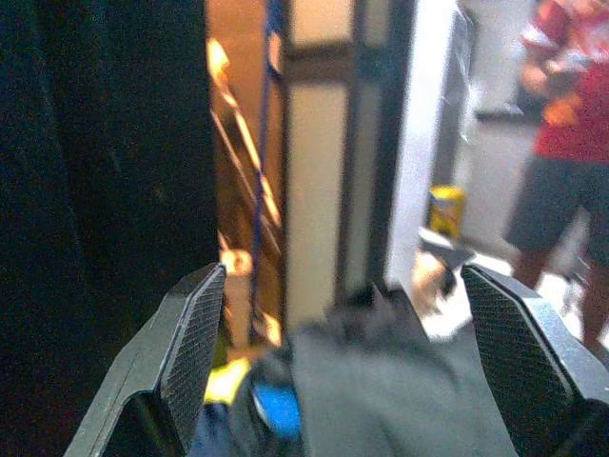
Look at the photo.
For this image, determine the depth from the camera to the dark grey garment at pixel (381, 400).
23.9 cm
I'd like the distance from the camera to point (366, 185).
99.3 cm
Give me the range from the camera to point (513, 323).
8.6 cm
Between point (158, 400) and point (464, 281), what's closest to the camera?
point (158, 400)
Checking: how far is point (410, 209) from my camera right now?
109.8 cm
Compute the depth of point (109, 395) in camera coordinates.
6.6 cm
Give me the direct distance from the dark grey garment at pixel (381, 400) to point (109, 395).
20.7 cm
